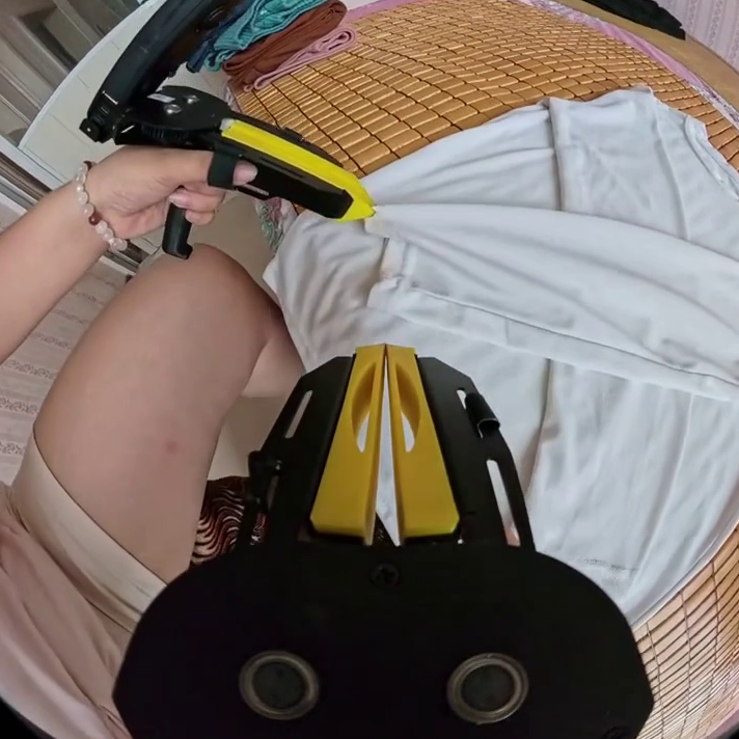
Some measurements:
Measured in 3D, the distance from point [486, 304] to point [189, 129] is twenty-four centimetres.
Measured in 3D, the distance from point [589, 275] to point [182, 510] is forty-two centimetres.
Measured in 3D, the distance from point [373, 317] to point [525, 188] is nineteen centimetres.
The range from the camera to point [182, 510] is twenty-three centimetres.
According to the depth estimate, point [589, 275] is nineteen centimetres from the camera.
